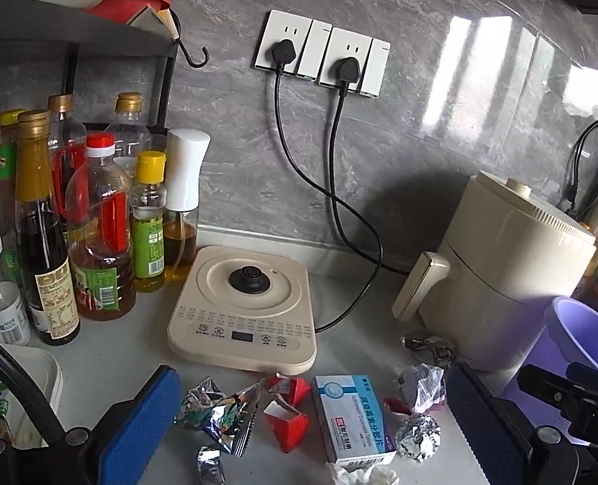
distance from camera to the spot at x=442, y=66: 43.1 cm
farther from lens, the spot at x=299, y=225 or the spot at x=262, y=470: the spot at x=299, y=225
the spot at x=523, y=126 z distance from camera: 48.3 cm
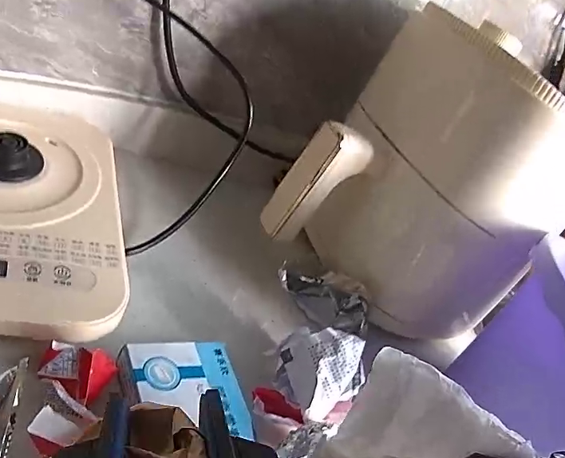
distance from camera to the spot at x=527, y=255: 38.9 cm
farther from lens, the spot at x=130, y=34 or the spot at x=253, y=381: the spot at x=130, y=34
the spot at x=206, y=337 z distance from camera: 32.3 cm
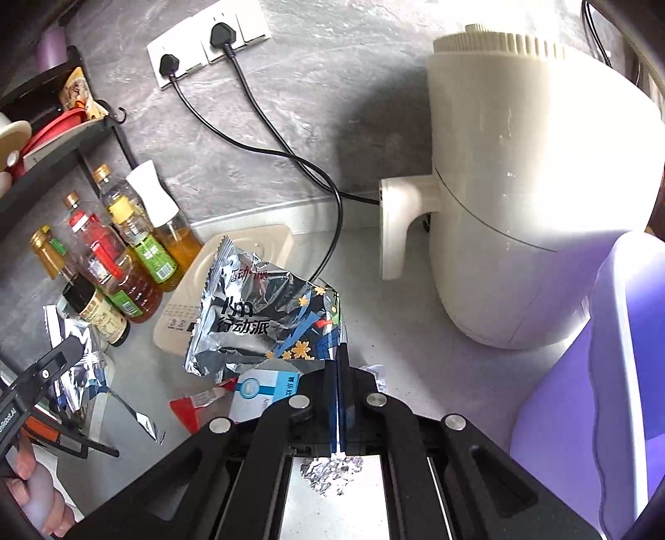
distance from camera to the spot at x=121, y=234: 29.8 cm
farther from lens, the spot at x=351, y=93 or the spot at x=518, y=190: the spot at x=351, y=93
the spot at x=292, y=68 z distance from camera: 22.3 cm
